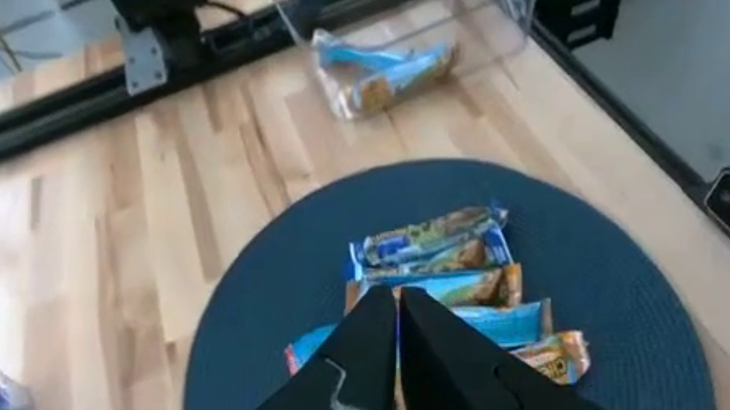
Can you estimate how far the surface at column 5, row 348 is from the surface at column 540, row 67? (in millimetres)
585 millimeters
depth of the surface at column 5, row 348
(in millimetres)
465 millimeters
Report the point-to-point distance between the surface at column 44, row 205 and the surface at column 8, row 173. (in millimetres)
89 millimeters
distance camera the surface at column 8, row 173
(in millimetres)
604 millimeters
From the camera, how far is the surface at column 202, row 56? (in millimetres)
638 millimeters
